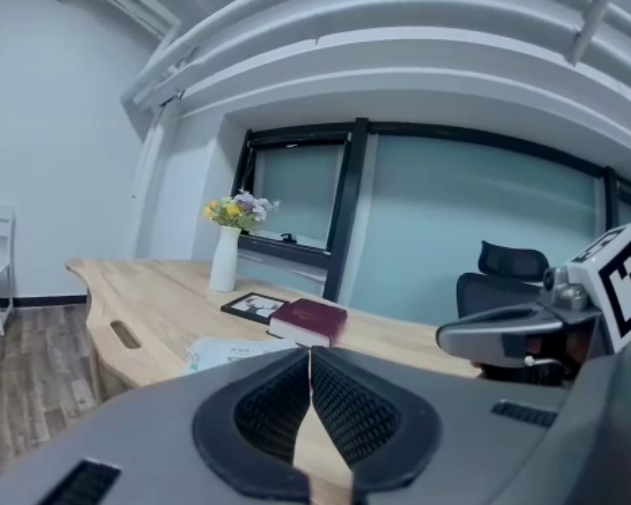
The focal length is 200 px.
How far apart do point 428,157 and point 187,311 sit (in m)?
1.38

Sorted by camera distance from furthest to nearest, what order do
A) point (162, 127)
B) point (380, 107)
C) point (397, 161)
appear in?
point (162, 127)
point (397, 161)
point (380, 107)

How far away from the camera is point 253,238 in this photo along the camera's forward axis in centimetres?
142.8

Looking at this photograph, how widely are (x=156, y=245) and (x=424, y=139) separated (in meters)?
2.19

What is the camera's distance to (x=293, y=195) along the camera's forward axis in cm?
147.4

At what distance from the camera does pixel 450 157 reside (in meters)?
1.01

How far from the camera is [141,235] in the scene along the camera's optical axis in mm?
1421

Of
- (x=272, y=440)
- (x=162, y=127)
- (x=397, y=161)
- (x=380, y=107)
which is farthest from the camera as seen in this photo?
(x=162, y=127)

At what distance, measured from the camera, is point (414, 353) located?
1.560 ft

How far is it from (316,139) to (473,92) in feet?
3.10

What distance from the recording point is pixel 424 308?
105.5cm

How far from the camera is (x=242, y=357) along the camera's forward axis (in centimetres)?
26.4

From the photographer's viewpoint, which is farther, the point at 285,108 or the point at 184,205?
the point at 184,205

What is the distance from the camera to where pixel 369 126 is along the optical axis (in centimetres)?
114.8

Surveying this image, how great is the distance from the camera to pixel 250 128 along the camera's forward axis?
145.8cm

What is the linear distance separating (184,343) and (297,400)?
1.182 ft

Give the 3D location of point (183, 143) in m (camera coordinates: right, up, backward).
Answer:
(-1.130, 0.939, -1.433)

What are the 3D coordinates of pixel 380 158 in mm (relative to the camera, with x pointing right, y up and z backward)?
(406, 586, -1176)

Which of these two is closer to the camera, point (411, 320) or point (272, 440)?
point (272, 440)

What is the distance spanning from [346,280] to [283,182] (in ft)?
2.88

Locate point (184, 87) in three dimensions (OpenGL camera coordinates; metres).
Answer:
(-0.971, 1.246, -1.101)

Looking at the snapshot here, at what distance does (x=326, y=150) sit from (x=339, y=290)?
976mm

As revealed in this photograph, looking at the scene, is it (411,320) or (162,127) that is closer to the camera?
(411,320)
